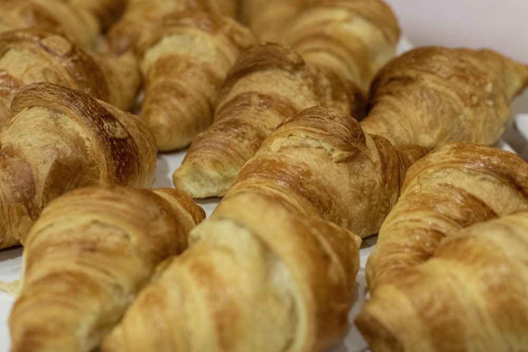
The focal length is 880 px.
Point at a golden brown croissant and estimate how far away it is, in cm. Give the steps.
Pixel: (329, 170)
Edge pixels: (250, 159), (402, 179)
Span in the image = √((402 − 250)² + (179 − 159)²) = 153 px
Physical span ≈ 7.5 cm
Depth = focal length × physical span / span in the image = 880 × 7.5 / 153 = 43.1 cm
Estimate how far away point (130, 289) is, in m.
0.366
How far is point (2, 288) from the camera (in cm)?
40.5
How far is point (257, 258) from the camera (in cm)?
35.1
